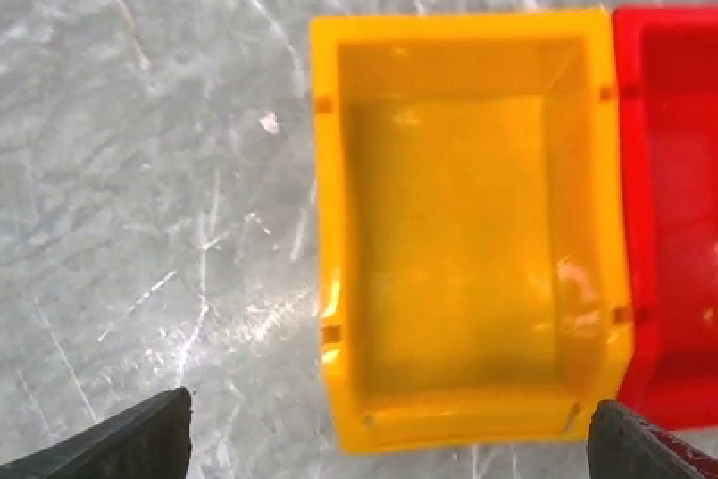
Can you tell me which way the gripper should slide sideways to avoid the yellow bin at (479, 313)?
Answer: left
Moving the gripper 30 cm ahead, are its fingertips carried past the yellow bin at (479, 313)?
Answer: yes
